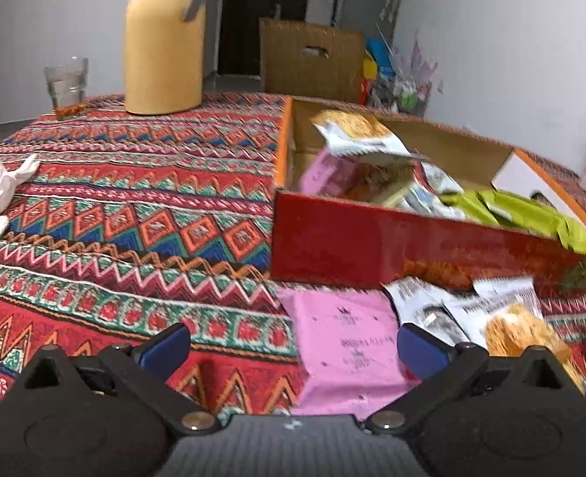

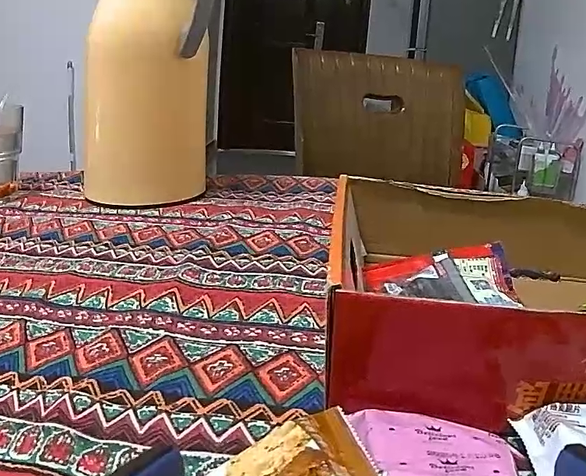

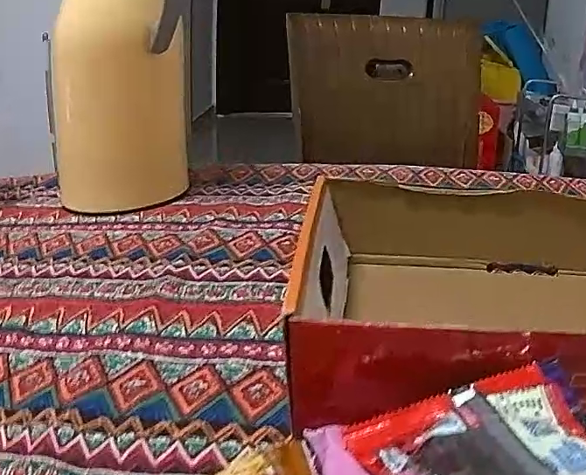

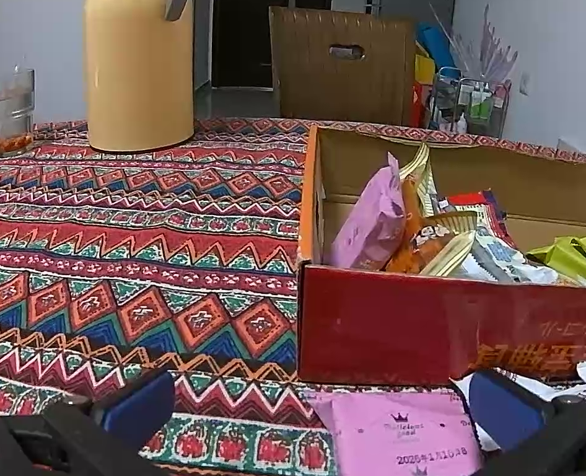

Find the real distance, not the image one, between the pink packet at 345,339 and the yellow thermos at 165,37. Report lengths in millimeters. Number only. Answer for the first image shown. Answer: 482
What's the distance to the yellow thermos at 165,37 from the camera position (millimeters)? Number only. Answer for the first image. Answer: 399
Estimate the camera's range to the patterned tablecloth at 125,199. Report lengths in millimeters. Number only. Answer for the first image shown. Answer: 275
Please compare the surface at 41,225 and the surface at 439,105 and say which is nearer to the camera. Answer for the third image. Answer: surface at 41,225
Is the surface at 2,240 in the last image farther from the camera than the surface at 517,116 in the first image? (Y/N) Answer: N
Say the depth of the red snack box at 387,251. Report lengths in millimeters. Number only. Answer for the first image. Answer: 198
